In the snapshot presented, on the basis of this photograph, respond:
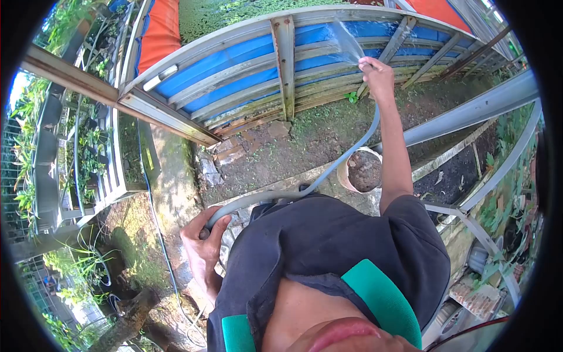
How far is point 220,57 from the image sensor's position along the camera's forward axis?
1.834 feet

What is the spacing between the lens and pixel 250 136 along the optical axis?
4.565 feet

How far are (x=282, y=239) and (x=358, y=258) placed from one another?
0.352 feet

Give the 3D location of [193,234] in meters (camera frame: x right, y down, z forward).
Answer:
(-0.133, 0.100, 0.258)

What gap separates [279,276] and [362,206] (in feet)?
4.217

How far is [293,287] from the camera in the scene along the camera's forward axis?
0.170 metres

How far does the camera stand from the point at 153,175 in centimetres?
139.7

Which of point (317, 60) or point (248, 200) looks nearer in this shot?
point (248, 200)

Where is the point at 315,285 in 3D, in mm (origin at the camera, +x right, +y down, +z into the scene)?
(41, 116, 155)

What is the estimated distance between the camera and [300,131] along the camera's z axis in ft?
4.549

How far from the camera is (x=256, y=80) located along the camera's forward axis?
31.69 inches

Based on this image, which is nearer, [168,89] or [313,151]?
[168,89]

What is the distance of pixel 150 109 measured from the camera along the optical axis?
62.8 centimetres

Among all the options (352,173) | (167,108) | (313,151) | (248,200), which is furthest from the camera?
(313,151)

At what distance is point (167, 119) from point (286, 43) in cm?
66.5

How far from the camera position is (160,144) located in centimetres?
140.1

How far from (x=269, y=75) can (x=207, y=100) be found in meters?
0.336

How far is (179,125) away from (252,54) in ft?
1.881

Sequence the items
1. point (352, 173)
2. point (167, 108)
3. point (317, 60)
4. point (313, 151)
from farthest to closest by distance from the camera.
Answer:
point (313, 151)
point (352, 173)
point (317, 60)
point (167, 108)

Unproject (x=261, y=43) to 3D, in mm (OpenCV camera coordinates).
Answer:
(-51, -480, 543)

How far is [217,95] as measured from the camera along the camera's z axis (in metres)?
0.821

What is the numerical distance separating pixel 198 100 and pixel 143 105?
29.8 centimetres

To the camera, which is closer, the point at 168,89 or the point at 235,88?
the point at 168,89
